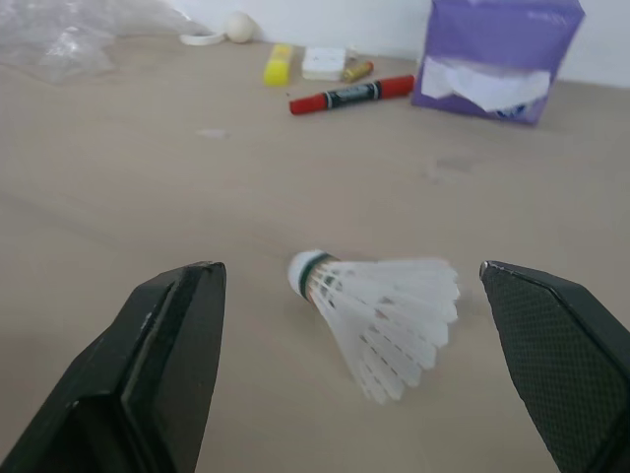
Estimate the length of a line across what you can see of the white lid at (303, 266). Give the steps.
Actual size ≈ 2.1 cm
Edge pixels: (291, 287), (312, 251)
Size in the image = √((312 - 291)² + (287 - 251)²) = 42 px
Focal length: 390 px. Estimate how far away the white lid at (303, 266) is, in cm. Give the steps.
Depth = focal length · actual size / size in the image = 390 · 2.1 / 42 = 19.5 cm
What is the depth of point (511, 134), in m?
0.335
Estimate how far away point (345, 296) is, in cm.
15.9
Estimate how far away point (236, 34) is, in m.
0.530
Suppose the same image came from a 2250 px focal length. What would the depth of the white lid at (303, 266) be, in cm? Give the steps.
Depth = focal length · actual size / size in the image = 2250 · 2.1 / 42 = 112.5 cm
